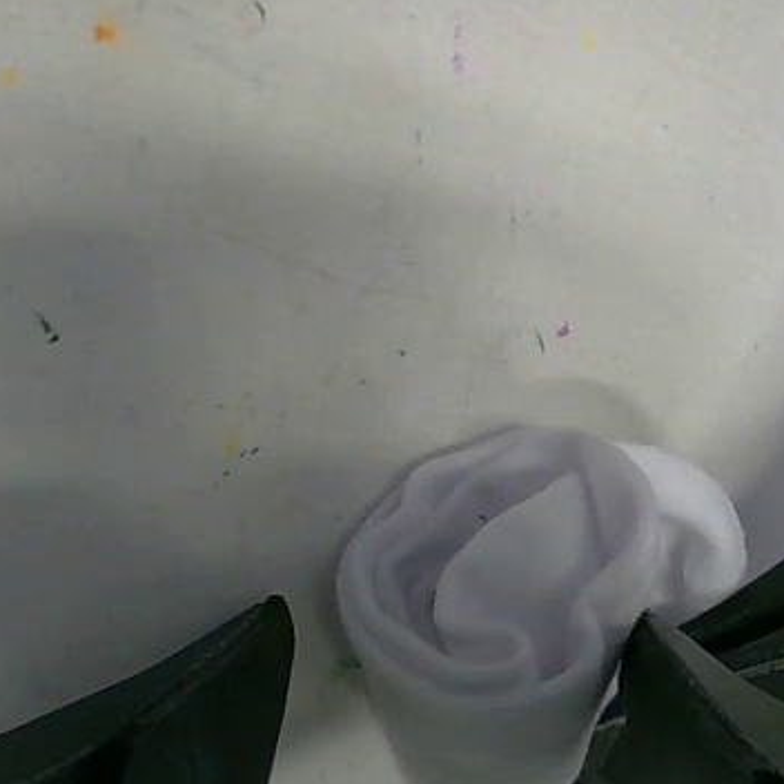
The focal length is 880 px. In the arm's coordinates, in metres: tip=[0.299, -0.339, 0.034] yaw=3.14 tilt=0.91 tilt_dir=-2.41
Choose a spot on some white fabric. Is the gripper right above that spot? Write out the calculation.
White fabric: pixel (497, 582)
Where the gripper would land: (447, 623)
Error right in the picture ≈ 0.011 m
Error up in the picture ≈ 0.005 m
Picture right, in the arm's axes = (cos(yaw), sin(yaw)) = (cos(3.14), sin(3.14)) = (-1.000, 0.002)
Picture up, in the arm's axes = (-sin(yaw), cos(yaw)) = (-0.002, -1.000)
Move = error right * picture right + error up * picture up = 0.011 * (-1.000, 0.002) + 0.005 * (-0.002, -1.000) = (-0.011, -0.005) m
Goal = tip + move = (0.299, -0.339) + (-0.011, -0.005) = (0.288, -0.344) m
Length of the move = sqrt((-0.011)^2 + (-0.005)^2) = 0.012 m
Lined up (within 0.02 m)? 0.012 < 0.02, so yes
